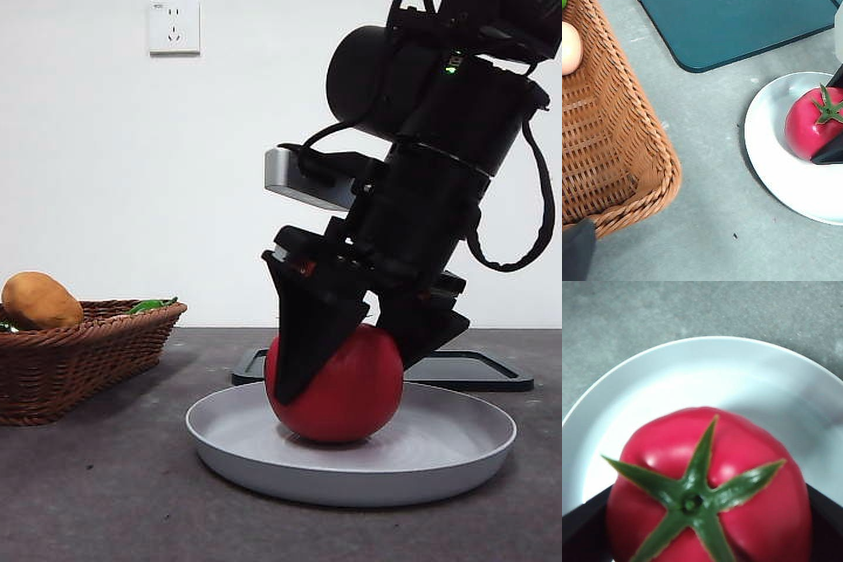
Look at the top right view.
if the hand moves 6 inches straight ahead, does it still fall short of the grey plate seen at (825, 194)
Yes

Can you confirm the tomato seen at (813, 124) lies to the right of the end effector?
Yes

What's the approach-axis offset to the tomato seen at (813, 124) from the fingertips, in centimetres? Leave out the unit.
24.3

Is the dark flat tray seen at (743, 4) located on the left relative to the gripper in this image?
No

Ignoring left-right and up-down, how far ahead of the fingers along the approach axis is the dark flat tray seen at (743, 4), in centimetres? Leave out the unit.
44.4

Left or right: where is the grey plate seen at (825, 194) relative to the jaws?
right

